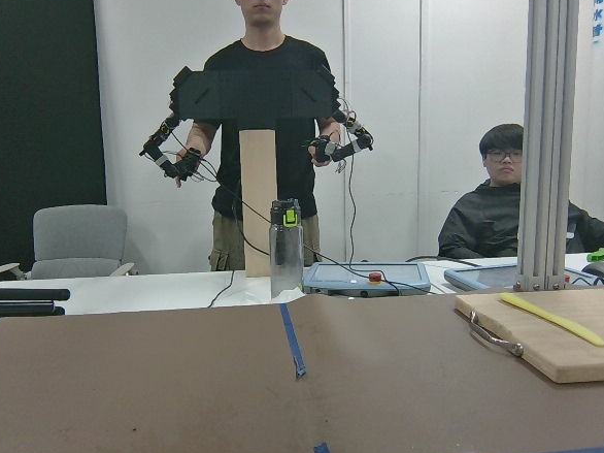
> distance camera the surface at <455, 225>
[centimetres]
194.7
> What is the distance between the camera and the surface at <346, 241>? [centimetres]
271.6
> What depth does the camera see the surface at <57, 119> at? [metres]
2.304
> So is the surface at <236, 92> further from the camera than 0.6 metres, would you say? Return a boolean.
true
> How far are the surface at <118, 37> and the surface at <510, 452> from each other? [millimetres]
2586
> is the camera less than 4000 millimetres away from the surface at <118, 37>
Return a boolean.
true
